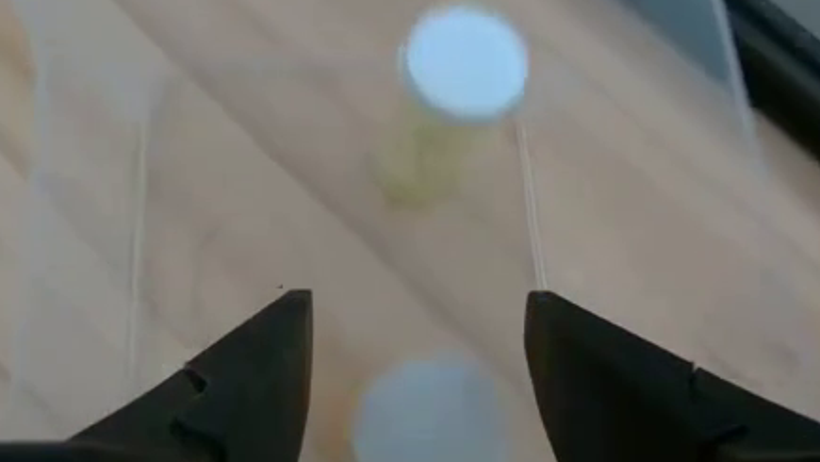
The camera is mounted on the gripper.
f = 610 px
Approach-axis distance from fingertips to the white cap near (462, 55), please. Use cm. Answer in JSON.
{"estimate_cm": 3.3}
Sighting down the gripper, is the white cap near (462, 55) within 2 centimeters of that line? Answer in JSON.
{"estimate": false}
